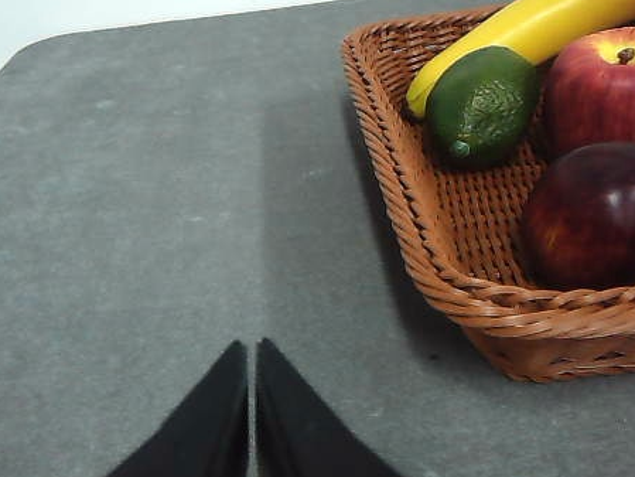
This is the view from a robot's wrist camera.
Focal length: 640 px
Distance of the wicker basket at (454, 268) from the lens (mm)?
about 221 mm
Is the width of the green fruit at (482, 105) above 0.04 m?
yes
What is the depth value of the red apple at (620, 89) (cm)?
about 29.9 cm
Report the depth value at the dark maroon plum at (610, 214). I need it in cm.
about 24.0 cm
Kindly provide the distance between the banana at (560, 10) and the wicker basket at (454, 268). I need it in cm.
about 23.3 cm
